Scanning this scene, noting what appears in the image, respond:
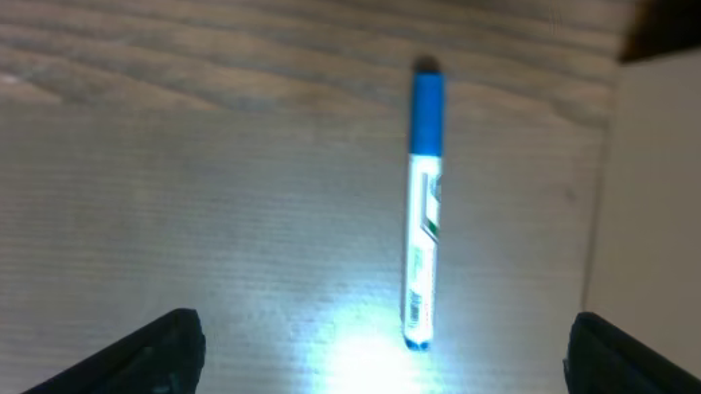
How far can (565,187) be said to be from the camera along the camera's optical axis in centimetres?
22.2

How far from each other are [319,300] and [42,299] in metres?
0.142

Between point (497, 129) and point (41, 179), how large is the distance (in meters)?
0.228

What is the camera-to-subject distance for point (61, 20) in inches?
8.28

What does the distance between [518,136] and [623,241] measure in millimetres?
70

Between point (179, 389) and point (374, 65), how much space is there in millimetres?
165

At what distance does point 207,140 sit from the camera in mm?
219

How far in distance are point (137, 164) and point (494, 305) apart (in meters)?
0.198

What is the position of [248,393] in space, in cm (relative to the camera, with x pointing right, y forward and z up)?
(-5.5, 24.4, -10.6)

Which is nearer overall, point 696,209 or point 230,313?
point 696,209

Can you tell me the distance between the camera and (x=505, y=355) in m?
0.239

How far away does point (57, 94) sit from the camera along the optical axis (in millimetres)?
217

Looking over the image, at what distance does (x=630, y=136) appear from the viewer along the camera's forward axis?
0.200 metres

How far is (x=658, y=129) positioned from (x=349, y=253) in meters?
0.155

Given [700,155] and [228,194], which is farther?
[228,194]

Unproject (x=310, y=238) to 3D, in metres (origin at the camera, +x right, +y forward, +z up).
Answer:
(-0.020, 0.228, -0.021)

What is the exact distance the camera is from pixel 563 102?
0.700 feet

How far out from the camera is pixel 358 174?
0.222 metres

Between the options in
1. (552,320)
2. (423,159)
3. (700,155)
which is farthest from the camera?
(552,320)

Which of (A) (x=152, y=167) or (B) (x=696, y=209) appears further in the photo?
(A) (x=152, y=167)

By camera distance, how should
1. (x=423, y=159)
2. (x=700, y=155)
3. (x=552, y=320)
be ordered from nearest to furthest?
1. (x=700, y=155)
2. (x=423, y=159)
3. (x=552, y=320)

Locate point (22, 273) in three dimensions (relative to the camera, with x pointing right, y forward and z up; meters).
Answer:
(-0.166, 0.233, -0.039)

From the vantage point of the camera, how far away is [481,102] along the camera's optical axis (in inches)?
8.43
